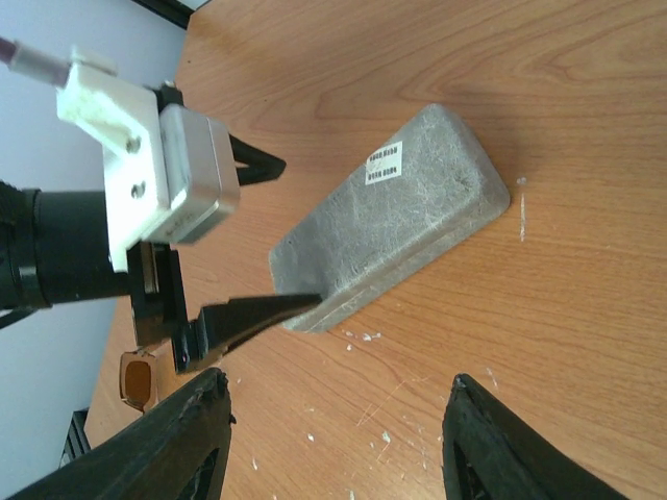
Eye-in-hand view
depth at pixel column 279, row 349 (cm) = 32.4
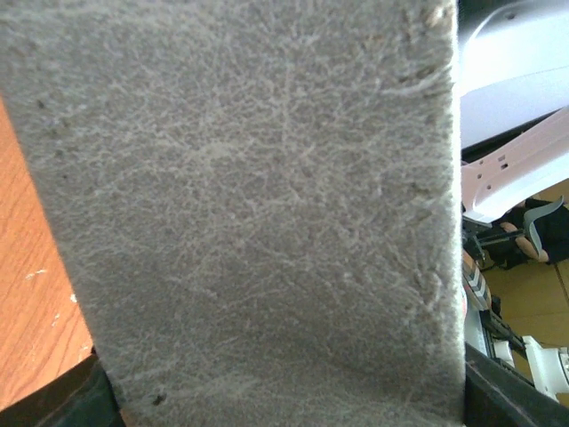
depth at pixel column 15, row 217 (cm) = 21.4
